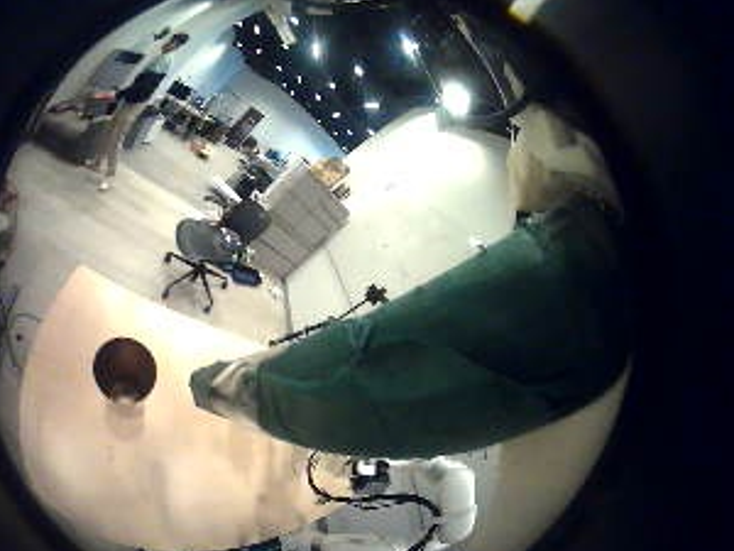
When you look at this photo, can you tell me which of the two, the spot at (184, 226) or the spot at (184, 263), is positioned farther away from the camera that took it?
spot at (184, 263)

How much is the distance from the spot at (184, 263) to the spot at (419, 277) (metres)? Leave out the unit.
2.15

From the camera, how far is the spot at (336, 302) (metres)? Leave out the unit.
1.86

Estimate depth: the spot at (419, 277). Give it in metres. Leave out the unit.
1.59

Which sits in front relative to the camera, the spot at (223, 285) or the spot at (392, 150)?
spot at (223, 285)

